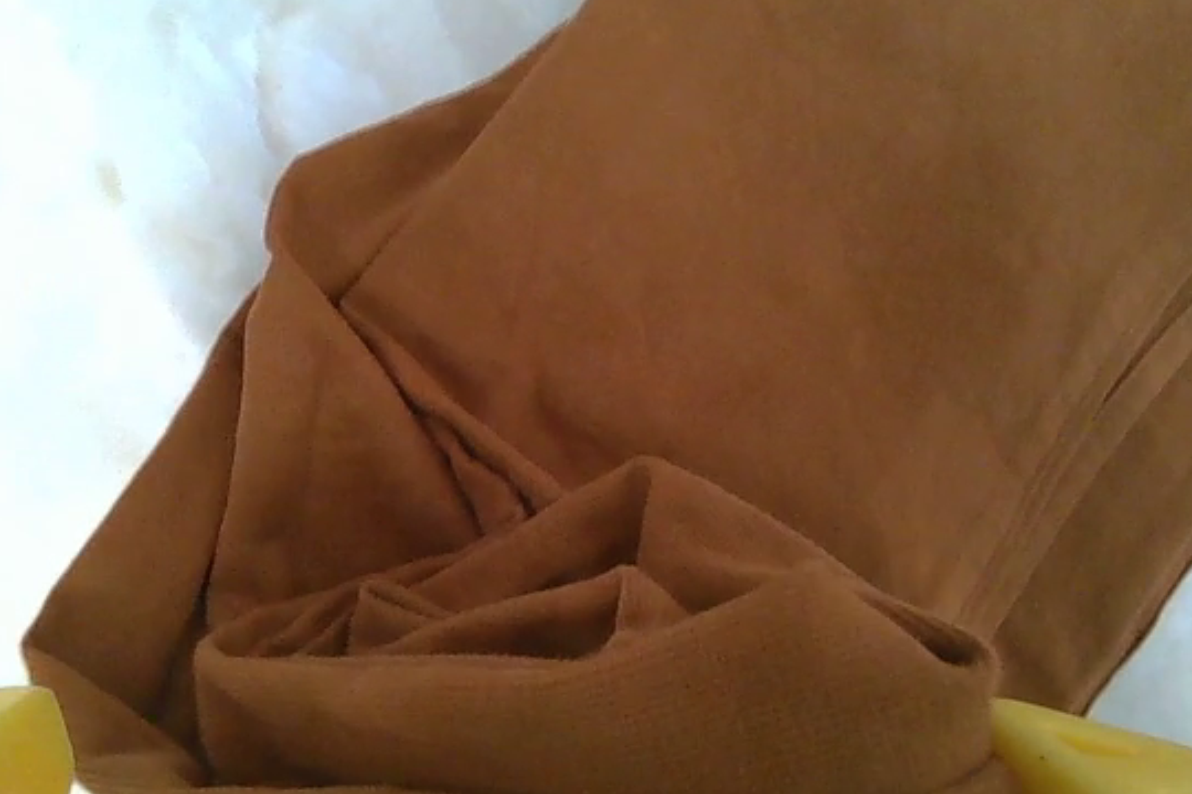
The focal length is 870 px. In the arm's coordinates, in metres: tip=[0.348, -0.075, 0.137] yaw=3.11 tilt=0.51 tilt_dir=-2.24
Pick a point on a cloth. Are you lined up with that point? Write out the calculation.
Cloth: at (703, 404)
Spot straight below the gripper: (360, 561)
Error right in the picture ~ 0.084 m
Error up in the picture ~ 0.033 m
Picture right, in the arm's axes = (cos(yaw), sin(yaw)) = (cos(3.11), sin(3.11)) = (-1.000, 0.032)
Picture up, in the arm's axes = (-sin(yaw), cos(yaw)) = (-0.032, -1.000)
Move = error right * picture right + error up * picture up = 0.084 * (-1.000, 0.032) + 0.033 * (-0.032, -1.000) = (-0.085, -0.030) m
Goal = tip + move = (0.348, -0.075) + (-0.085, -0.030) = (0.263, -0.105) m
Distance to move = sqrt((-0.085)**2 + (-0.030)**2) = 0.090 m
Lined up (within 0.02 m)? 0.090 >= 0.02, so no
